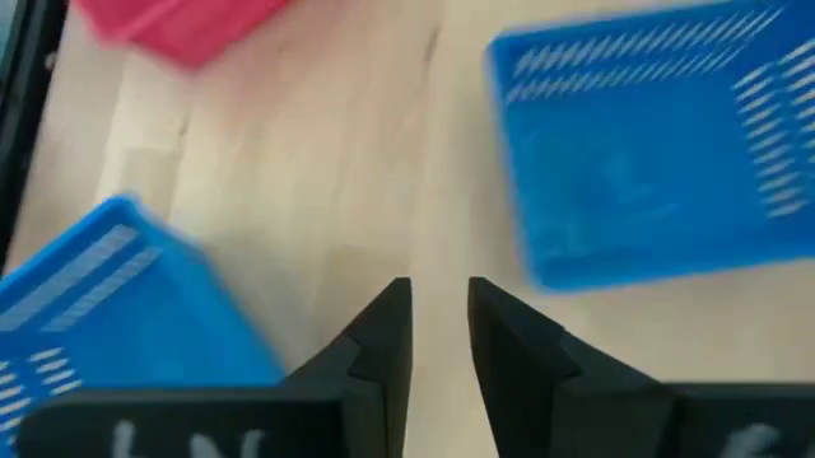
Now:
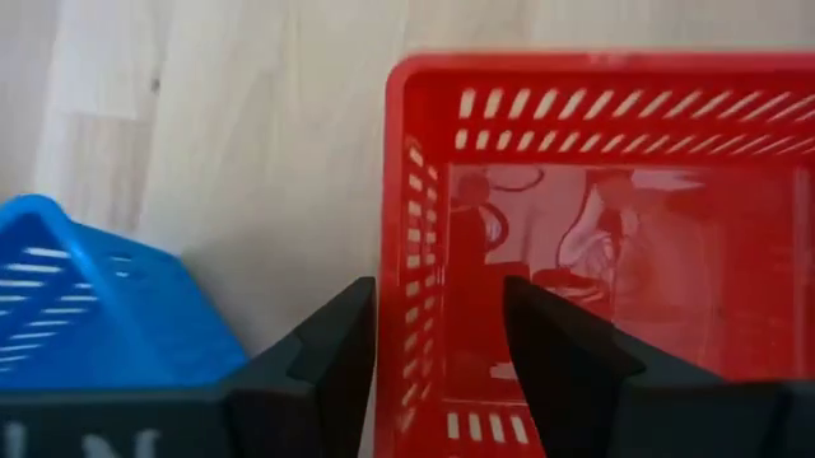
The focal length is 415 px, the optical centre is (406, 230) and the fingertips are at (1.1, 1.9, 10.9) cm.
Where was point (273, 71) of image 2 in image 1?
[262, 123]
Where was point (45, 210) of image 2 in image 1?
[128, 205]
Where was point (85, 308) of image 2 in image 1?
[129, 280]
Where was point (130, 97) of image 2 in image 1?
[166, 136]
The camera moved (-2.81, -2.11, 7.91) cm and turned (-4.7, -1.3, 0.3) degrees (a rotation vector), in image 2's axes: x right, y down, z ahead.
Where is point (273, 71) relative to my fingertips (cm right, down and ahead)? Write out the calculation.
In image 1: (262, 123)
Lens distortion: small, but the point shifts too little to triangulate reliably
Depth by eye ≈ 16.1 cm
Right of the camera = (x - centre x) × depth / focal length = (273 - 406) × 16.1 / 415 = -5.2 cm
Down from the camera = (y - centre y) × depth / focal length = (71 - 230) × 16.1 / 415 = -6.2 cm
From the fingertips = (right, down, depth) - fingertips = (-5.2, -6.2, 16.1) - (1.1, 1.9, 10.9) = (-6.3, -8.1, 5.2) cm
Between the fingers? no
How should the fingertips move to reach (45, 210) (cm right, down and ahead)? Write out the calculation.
In image 1: (128, 205)
Lens distortion: small
Corrected for the turn = (128, 205) rotated by (4.7, 1.3, -0.3) degrees = (139, 173)
Parallax in x = 139 - 45 = 94 px
Pixels from centre = 139 - 406 = -267 px
Depth = (focal length × move right - pixels from centre × move ahead) / parallax = (415 × (-2.81) - (-267) × 7.91) / 94 = (-1166.15 - (-2111.97)) / 94 = 945.82 / 94 = 10.1 cm
Right of the camera ≈ -9.0 cm
Down from the camera ≈ -0.5 cm
From the fingertips = (right, down, depth) - fingertips = (-9.0, -0.5, 10.1) - (1.1, 1.9, 10.9) = (-10.1, -2.4, -0.8) cm
Between the fingers? no
